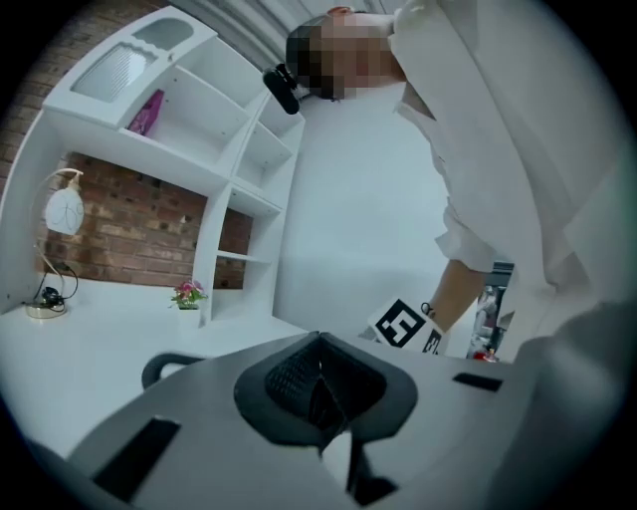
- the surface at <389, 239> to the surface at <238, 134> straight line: 31 inches
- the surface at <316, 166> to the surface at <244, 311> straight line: 35 inches
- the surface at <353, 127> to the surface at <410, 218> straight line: 26 inches
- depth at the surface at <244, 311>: 27 inches
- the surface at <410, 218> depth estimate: 21 inches
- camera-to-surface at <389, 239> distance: 23 inches
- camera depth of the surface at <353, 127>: 28 inches
